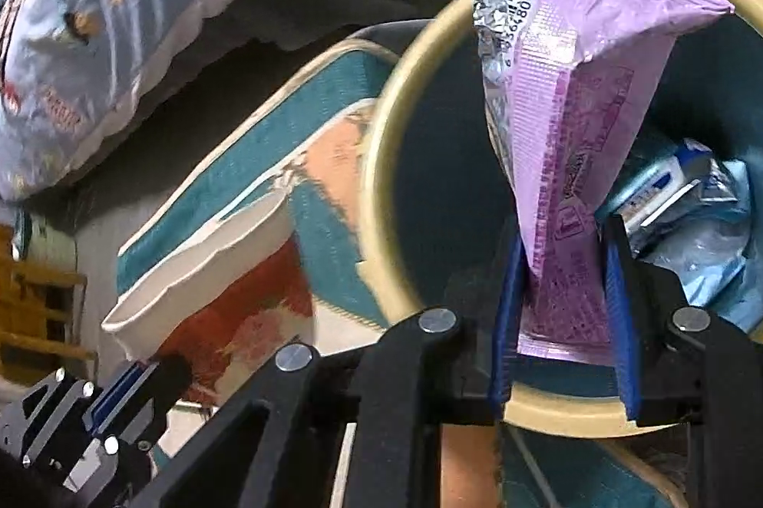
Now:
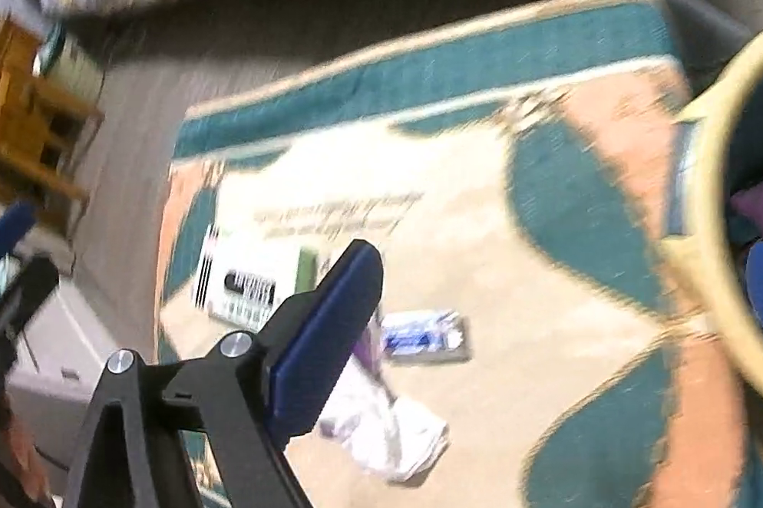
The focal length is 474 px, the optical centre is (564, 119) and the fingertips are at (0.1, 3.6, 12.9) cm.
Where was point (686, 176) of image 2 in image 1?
[361, 206]
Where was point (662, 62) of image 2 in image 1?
[362, 105]
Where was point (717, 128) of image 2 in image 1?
[373, 158]
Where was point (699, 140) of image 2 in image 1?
[363, 173]
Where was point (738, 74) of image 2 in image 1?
[385, 106]
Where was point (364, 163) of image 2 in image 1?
[214, 256]
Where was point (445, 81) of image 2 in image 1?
[243, 172]
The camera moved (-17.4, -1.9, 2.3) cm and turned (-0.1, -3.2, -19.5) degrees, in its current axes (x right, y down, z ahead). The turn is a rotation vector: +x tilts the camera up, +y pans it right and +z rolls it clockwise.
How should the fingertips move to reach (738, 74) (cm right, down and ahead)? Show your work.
Same point in image 1: (385, 106)
Lens distortion: small
Corrected for the turn = (385, 106) rotated by (0.1, 3.2, 19.5) degrees = (429, 52)
Parallax in x = 429 - 738 = -309 px
Pixels from centre = 429 - 564 = -135 px
Depth = (focal length * move right - pixels from centre * move ahead) / parallax = (474 * (-17.4) - (-135) * 2.3) / (-309) = (-8247.6 - (-310.5)) / (-309) = -7937.1 / (-309) = 25.7 cm
Right of the camera ≈ 9.9 cm
Down from the camera ≈ -2.6 cm
From the fingertips = (right, down, depth) - fingertips = (9.9, -2.6, 25.7) - (0.1, 3.6, 12.9) = (9.8, -6.2, 12.8) cm
Between the fingers? no
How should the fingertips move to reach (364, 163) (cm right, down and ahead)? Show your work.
Same point in image 1: (214, 256)
Lens distortion: too large to triangulate
Depth by eye ≈ 32.3 cm
Right of the camera ≈ -14.6 cm
Down from the camera ≈ 3.2 cm
From the fingertips = (right, down, depth) - fingertips = (-14.6, 3.2, 32.3) - (0.1, 3.6, 12.9) = (-14.7, -0.4, 19.4) cm
Between the fingers? no
